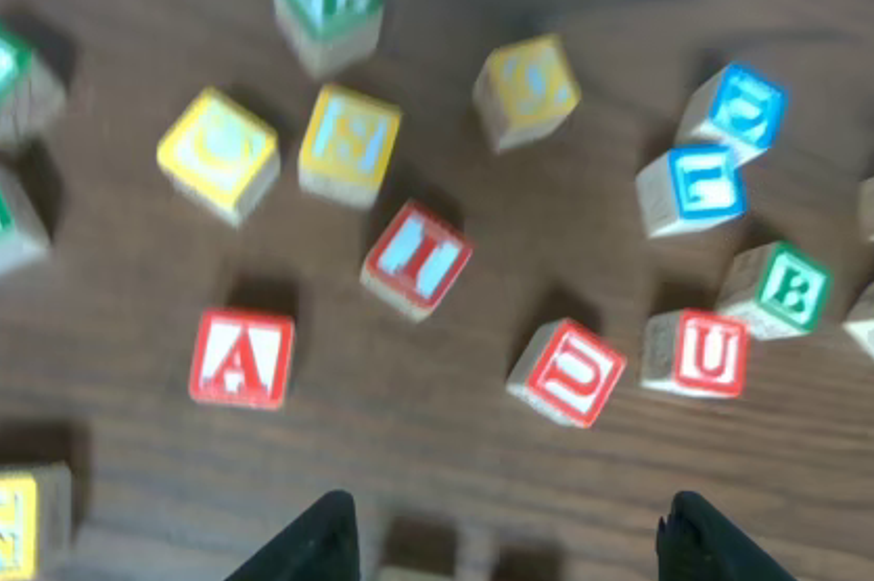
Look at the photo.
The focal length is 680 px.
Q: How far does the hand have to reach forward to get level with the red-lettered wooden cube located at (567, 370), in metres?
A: 0.142 metres
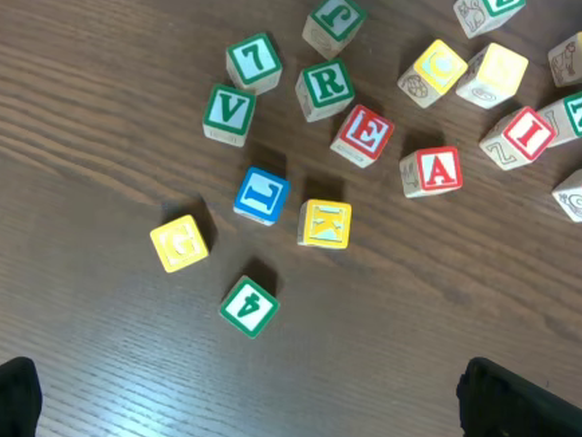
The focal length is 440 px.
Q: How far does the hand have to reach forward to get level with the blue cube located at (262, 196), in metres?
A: 0.200 metres
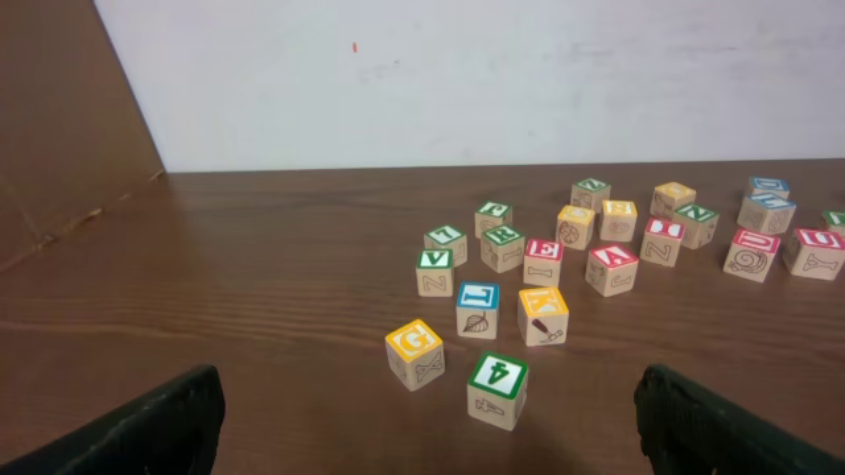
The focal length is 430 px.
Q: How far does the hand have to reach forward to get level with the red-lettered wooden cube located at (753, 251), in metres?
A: 0.237 metres
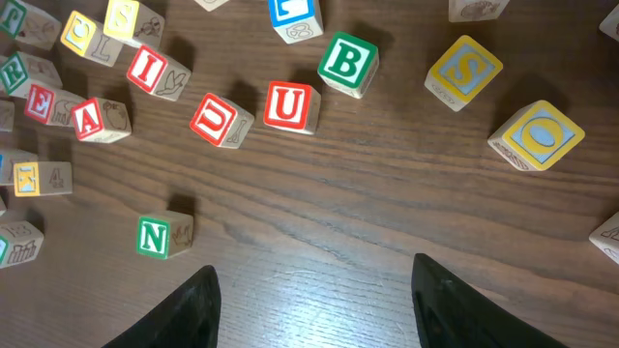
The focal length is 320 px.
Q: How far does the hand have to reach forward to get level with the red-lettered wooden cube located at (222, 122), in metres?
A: 0.147 metres
